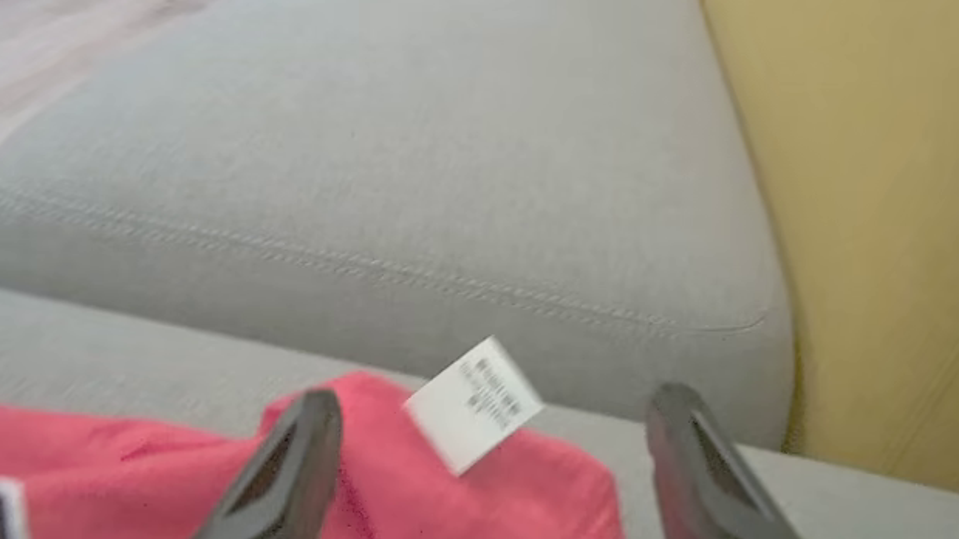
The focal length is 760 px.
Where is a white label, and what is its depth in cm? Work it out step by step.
Position in the image: (470, 401)
Endpoints: (429, 440), (519, 370)
Span in pixels = sqrt((519 - 429)**2 + (440 - 370)**2) = 114 px
Real span ~ 3.3 cm
Distance from the camera = focal length * real span / span in pixels = 760 * 3.3 / 114 = 22.0 cm
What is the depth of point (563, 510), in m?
0.230
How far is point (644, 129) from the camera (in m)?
0.604
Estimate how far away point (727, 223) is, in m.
0.524
